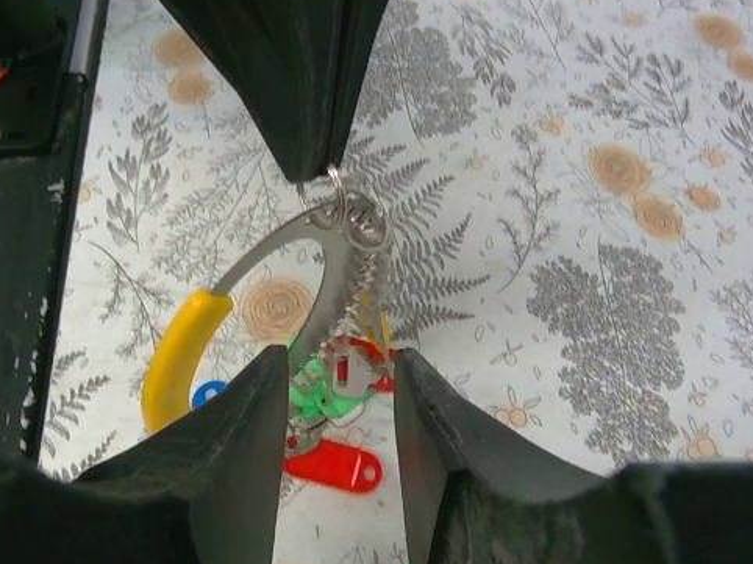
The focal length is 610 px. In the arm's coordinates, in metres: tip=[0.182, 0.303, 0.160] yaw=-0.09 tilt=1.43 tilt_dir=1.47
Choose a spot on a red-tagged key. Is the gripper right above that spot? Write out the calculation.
Red-tagged key: at (339, 466)
Going straight down, the gripper lands at: (323, 502)
Gap right in the image ≈ 0.007 m
Gap up in the image ≈ 0.016 m
Image right, in the arm's axes = (cos(yaw), sin(yaw)) = (cos(-0.09), sin(-0.09)) = (0.996, -0.090)
Image up, in the arm's axes = (-sin(yaw), cos(yaw)) = (0.090, 0.996)
Move = gap right × image right + gap up × image up = 0.007 × (0.996, -0.090) + 0.016 × (0.090, 0.996) = (0.008, 0.015) m
Goal = tip + move = (0.182, 0.303) + (0.008, 0.015) = (0.190, 0.318) m
Length of the move = √(0.008² + 0.015²) = 0.017 m
Lined up (within 0.02 m)? 0.017 < 0.02, so yes
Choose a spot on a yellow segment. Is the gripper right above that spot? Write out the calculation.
Yellow segment: at (203, 311)
Going straight down, the gripper lands at: (323, 502)
Gap right in the image ≈ -0.040 m
Gap up in the image ≈ 0.028 m
Image right, in the arm's axes = (cos(yaw), sin(yaw)) = (cos(-0.09), sin(-0.09)) = (0.996, -0.090)
Image up, in the arm's axes = (-sin(yaw), cos(yaw)) = (0.090, 0.996)
Move = gap right × image right + gap up × image up = -0.040 × (0.996, -0.090) + 0.028 × (0.090, 0.996) = (-0.037, 0.031) m
Goal = tip + move = (0.182, 0.303) + (-0.037, 0.031) = (0.145, 0.334) m
Length of the move = √((-0.037)² + 0.031²) = 0.048 m
Lined up (within 0.02 m)? 0.048 ≥ 0.02, so no
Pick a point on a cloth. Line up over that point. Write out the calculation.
Cloth: at (595, 127)
Going straight down, the gripper lands at: (323, 502)
Gap right in the image ≈ 0.178 m
Gap up in the image ≈ 0.241 m
Image right, in the arm's axes = (cos(yaw), sin(yaw)) = (cos(-0.09), sin(-0.09)) = (0.996, -0.090)
Image up, in the arm's axes = (-sin(yaw), cos(yaw)) = (0.090, 0.996)
Move = gap right × image right + gap up × image up = 0.178 × (0.996, -0.090) + 0.241 × (0.090, 0.996) = (0.199, 0.224) m
Goal = tip + move = (0.182, 0.303) + (0.199, 0.224) = (0.381, 0.527) m
Length of the move = √(0.199² + 0.224²) = 0.300 m
Lined up to begin with (within 0.02 m)? 0.300 ≥ 0.02, so no
